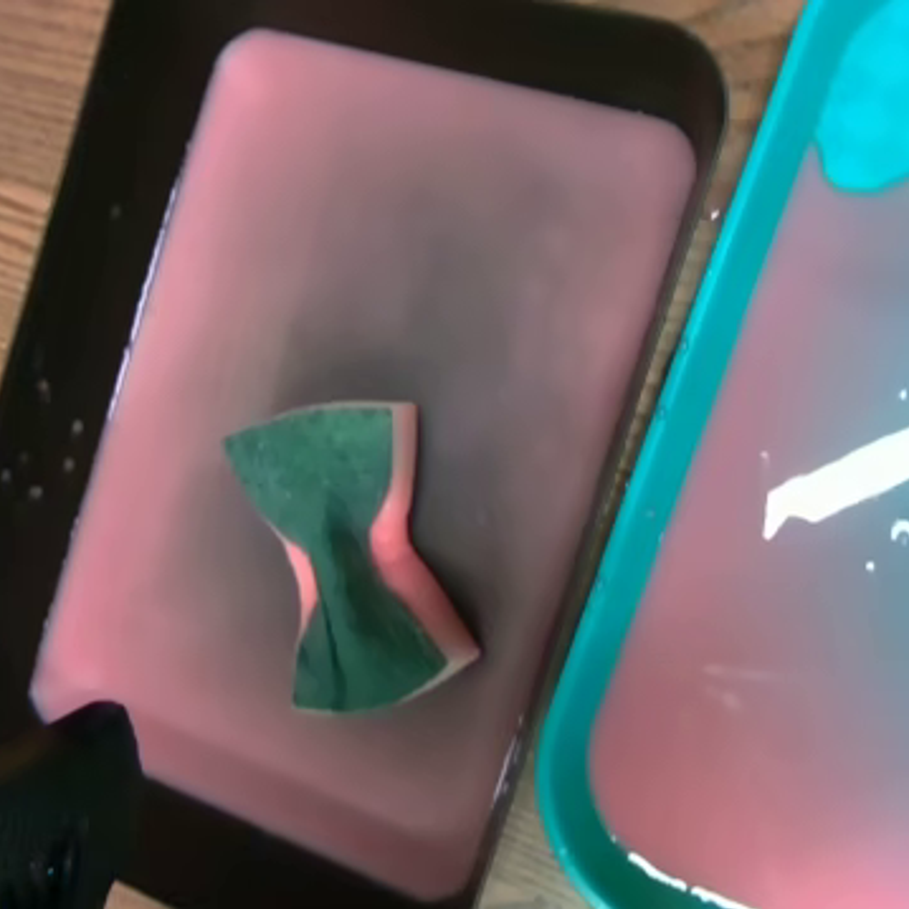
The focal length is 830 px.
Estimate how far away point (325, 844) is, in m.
0.26
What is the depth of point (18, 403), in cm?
25.2
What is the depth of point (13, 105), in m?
0.30
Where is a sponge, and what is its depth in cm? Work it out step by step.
Position in the image: (322, 464)
Endpoints: (315, 409), (391, 704)
Apparent size = √((391 − 315)² + (704 − 409)²) = 305 px
Actual size ≈ 8.5 cm
Distance = focal length × actual size / apparent size = 830 × 8.5 / 305 = 23.1 cm
